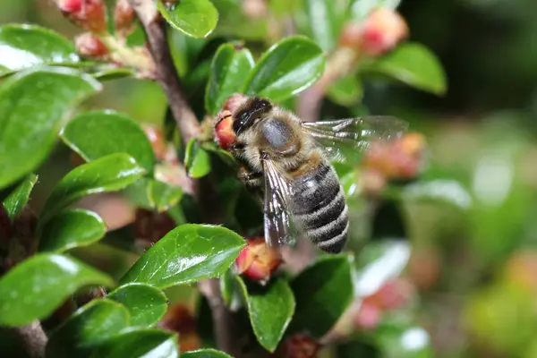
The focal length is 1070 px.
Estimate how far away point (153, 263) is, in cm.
6.8
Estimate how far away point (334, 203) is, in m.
0.085
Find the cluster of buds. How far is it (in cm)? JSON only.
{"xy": [375, 32], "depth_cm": 9.7}
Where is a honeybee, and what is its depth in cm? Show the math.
Pixel: (301, 168)
Endpoints: (251, 98), (347, 234)
Size in the image = √((347 - 251)² + (234 - 98)²) = 166 px
Actual size ≈ 1.3 cm
Distance from the camera = focal length × actual size / size in the image = 1070 × 1.3 / 166 = 8.4 cm
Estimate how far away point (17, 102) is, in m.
0.058
